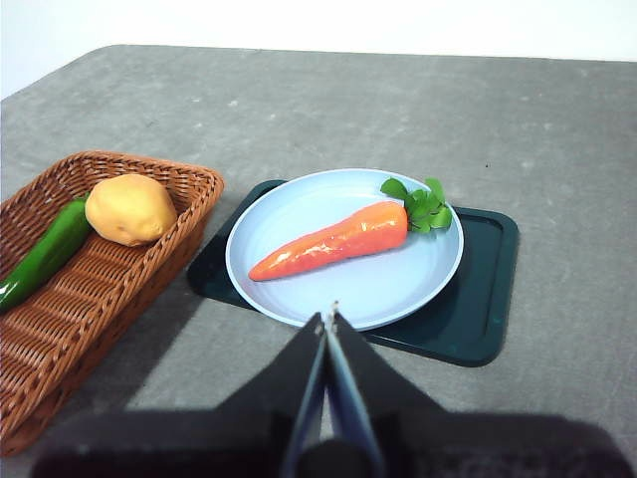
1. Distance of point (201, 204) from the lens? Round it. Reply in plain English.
From the viewpoint of this photo, point (201, 204) is 15 inches away.
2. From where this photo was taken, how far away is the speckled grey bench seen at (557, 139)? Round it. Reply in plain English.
Relative to the camera, the speckled grey bench seen at (557, 139) sits at a depth of 20 inches.
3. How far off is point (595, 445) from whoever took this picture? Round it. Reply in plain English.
In this image, the depth of point (595, 445) is roughly 2 inches.
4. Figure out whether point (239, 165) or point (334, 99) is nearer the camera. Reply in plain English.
Between point (334, 99) and point (239, 165), the lens is nearest to point (239, 165).
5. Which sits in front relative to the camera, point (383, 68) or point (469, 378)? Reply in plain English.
Of point (383, 68) and point (469, 378), the one in front from the camera's view is point (469, 378).
